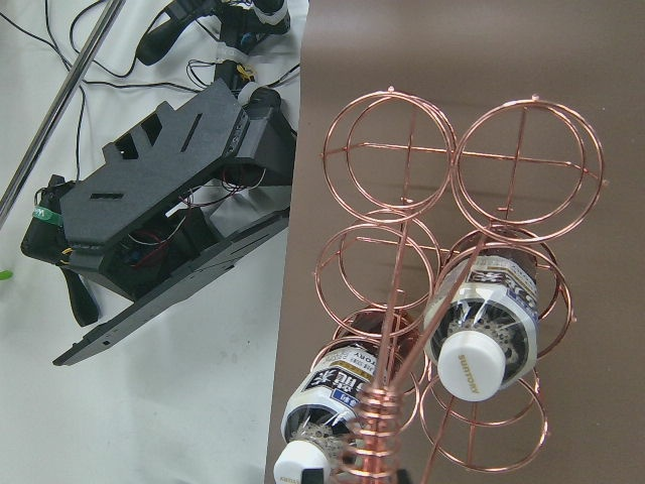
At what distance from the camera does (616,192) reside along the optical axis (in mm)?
412

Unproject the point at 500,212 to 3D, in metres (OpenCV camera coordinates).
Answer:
(0.167, -0.031, 0.441)

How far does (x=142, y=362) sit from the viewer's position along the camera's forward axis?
748 mm

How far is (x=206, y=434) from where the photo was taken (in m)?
0.724

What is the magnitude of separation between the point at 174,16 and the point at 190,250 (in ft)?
0.931

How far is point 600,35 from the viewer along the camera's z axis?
15.81 inches

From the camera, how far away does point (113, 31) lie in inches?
26.93

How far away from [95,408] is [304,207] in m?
0.566

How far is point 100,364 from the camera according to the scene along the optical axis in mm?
779

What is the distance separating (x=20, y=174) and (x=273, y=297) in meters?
0.415

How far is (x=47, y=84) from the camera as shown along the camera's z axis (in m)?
0.733

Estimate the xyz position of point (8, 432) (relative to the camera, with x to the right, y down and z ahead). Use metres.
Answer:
(-0.595, 0.354, 0.880)

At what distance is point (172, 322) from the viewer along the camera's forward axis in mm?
717

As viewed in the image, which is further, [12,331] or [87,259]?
[12,331]

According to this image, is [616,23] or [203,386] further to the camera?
[203,386]

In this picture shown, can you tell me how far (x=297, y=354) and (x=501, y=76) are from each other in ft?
1.166

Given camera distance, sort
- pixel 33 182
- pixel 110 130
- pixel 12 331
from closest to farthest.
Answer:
pixel 110 130
pixel 33 182
pixel 12 331

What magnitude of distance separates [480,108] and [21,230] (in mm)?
763

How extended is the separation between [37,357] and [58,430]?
0.445 feet

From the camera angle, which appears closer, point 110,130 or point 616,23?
point 616,23

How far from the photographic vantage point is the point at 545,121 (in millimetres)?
425

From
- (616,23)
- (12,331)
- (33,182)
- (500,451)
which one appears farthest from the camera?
(12,331)

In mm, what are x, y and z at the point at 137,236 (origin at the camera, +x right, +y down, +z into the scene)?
(-231, -10, 584)
